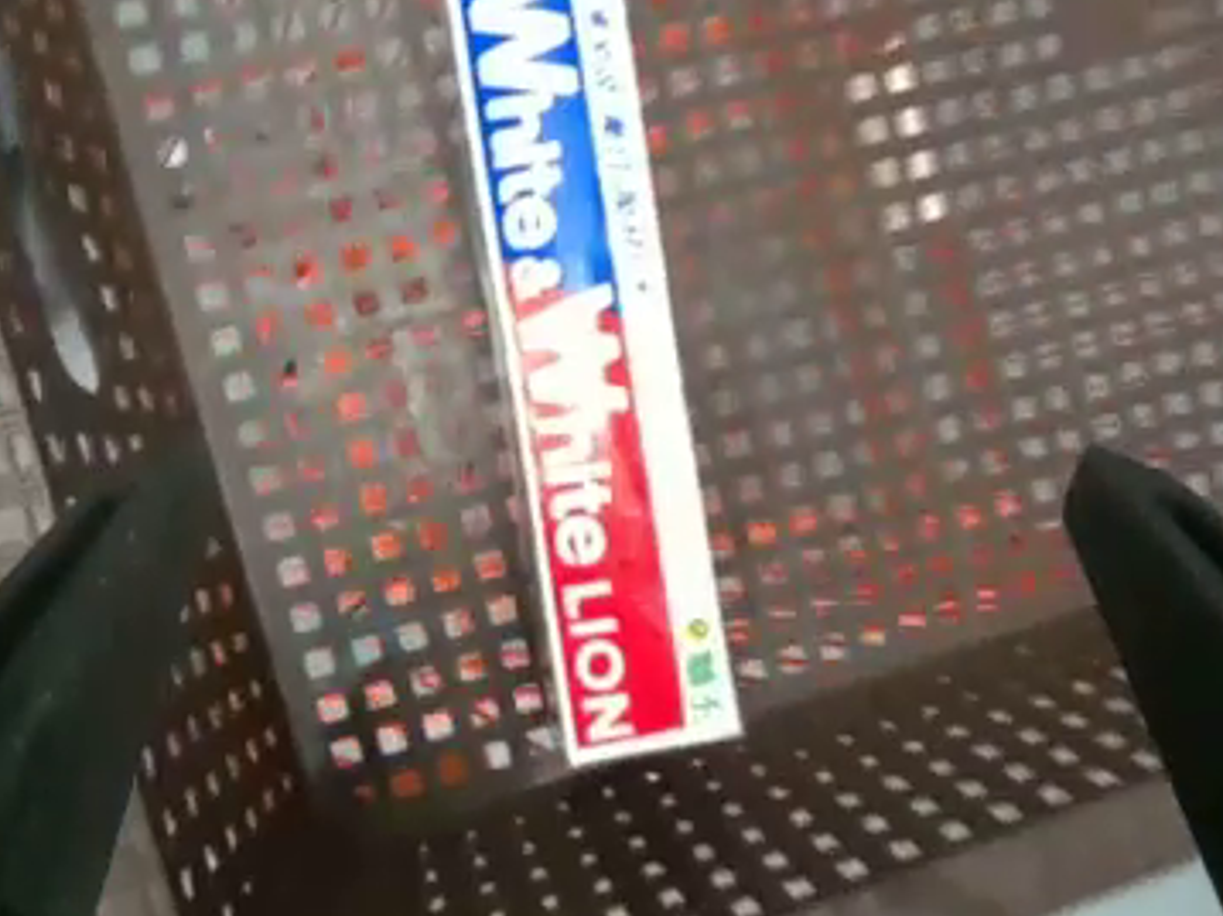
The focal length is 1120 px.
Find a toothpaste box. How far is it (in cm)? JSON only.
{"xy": [579, 374], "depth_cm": 21.8}
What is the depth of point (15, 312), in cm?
18.3
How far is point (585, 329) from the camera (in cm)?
21.8
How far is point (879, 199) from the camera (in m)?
0.291
